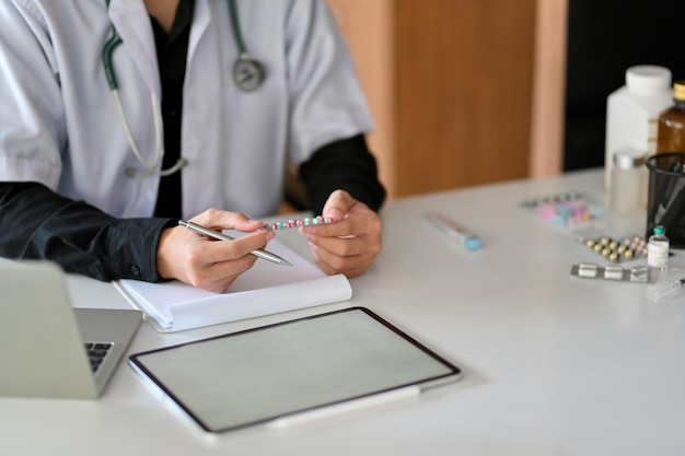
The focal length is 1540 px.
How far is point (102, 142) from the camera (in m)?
1.527
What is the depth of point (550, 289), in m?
1.365
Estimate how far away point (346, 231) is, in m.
1.372
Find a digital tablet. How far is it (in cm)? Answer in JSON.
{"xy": [293, 370], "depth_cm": 120.3}
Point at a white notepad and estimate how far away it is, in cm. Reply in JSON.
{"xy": [240, 294], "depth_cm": 131.5}
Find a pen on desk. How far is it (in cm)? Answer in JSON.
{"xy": [228, 237], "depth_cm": 131.7}
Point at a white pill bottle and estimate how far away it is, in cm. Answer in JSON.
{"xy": [636, 113], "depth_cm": 154.4}
